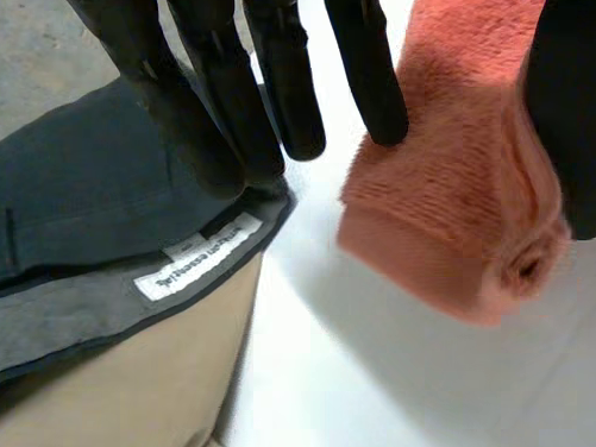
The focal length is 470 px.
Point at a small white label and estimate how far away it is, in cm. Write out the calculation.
Location: (199, 258)
Edges: (141, 290), (255, 218)
Size in the image = √((255 − 141)² + (290 − 218)²) = 135 px
Physical size ≈ 7.0 cm
Distance = focal length × physical size ÷ size in the image = 470 × 7.0 ÷ 135 = 24.4 cm
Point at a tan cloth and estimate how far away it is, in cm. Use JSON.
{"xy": [112, 428], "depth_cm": 17.4}
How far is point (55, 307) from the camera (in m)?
0.200
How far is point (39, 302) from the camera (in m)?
0.199
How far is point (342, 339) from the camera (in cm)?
19.0
